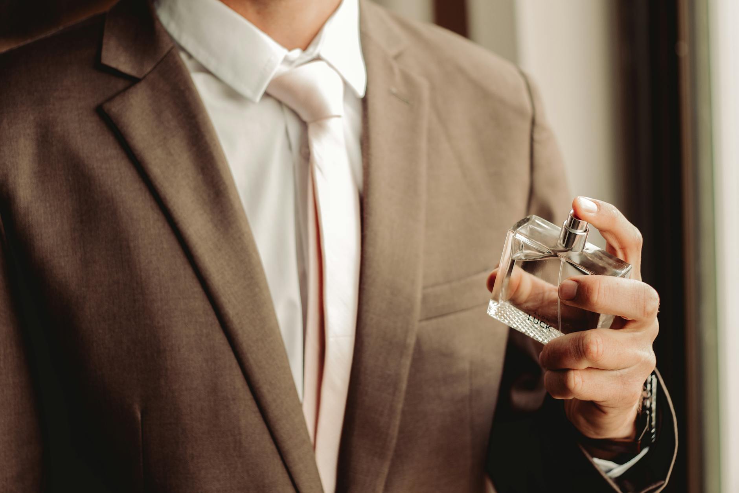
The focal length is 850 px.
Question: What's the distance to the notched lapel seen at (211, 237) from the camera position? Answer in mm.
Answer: Roughly 535 mm.

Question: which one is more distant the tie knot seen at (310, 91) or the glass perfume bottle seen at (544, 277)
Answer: The tie knot.

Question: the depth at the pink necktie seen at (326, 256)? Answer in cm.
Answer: Roughly 56.8 cm.

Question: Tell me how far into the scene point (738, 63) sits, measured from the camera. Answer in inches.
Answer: Roughly 27.0 in.

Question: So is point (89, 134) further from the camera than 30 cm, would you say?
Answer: Yes.

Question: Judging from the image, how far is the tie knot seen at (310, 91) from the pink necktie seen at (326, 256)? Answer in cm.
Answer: Roughly 11.1 cm.

